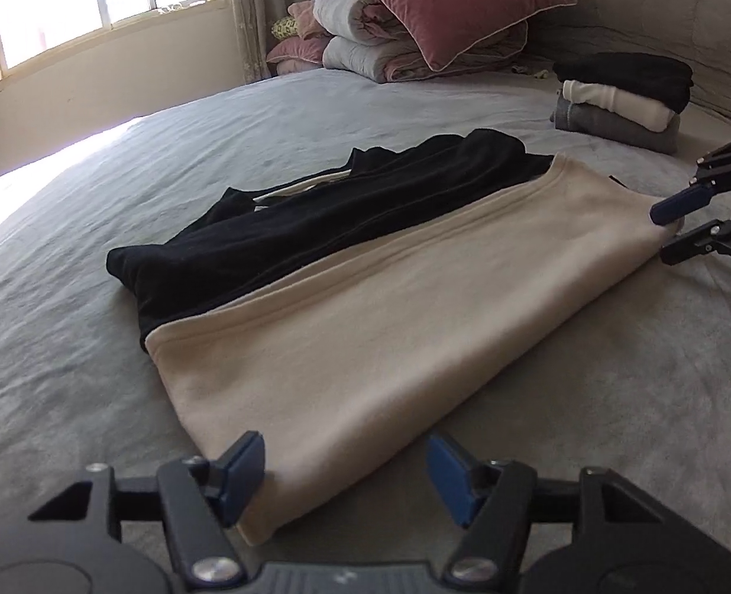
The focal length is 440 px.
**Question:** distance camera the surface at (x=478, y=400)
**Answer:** 7.6 inches.

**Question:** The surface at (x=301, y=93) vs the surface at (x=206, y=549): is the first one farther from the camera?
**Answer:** Yes.

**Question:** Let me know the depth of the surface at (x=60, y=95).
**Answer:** 72.5 inches.

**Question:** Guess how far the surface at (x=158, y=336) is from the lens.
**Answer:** 8.6 inches.

